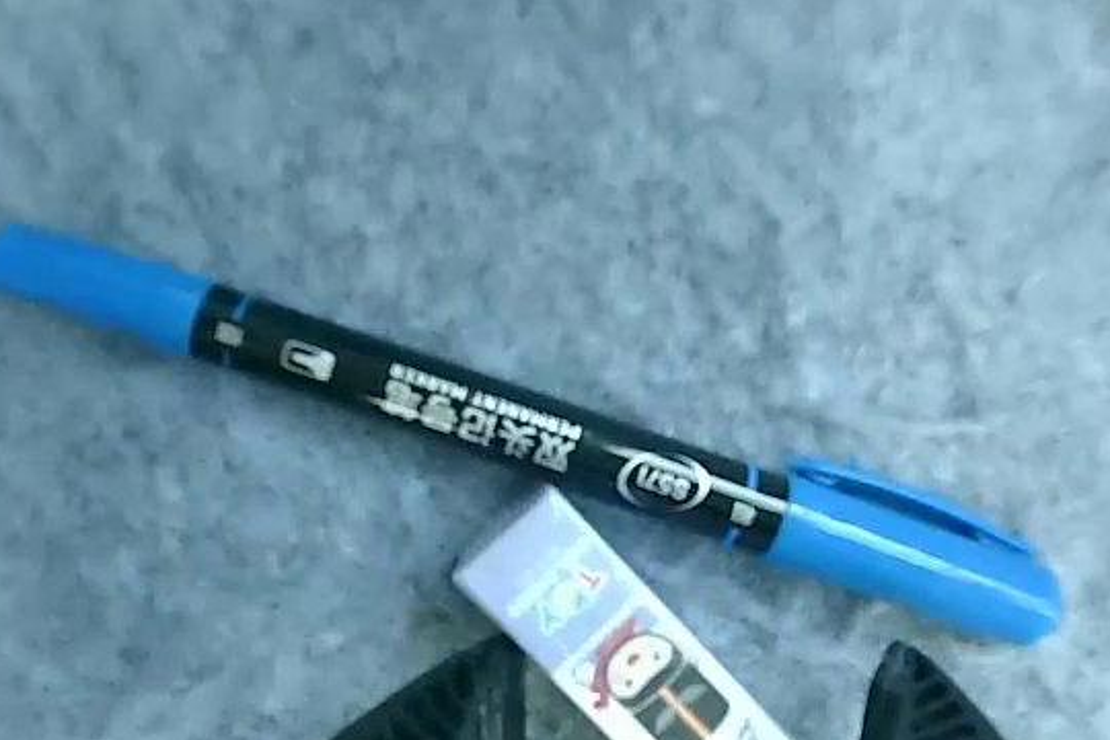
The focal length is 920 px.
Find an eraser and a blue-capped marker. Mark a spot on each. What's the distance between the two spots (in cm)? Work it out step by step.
Eraser: pixel (660, 695), depth ≈ 11.6 cm
Blue-capped marker: pixel (506, 436), depth ≈ 11.8 cm
Difference in the image plane ≈ 3.8 cm
Depth difference = 11.8 - 11.6 = 0.2 cm
Distance = √(difference in the image plane² + depth difference²) = √(3.8² + 0.2²) = 3.8 cm
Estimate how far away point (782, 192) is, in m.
0.127
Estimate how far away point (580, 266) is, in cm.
12.6
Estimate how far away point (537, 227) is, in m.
0.125
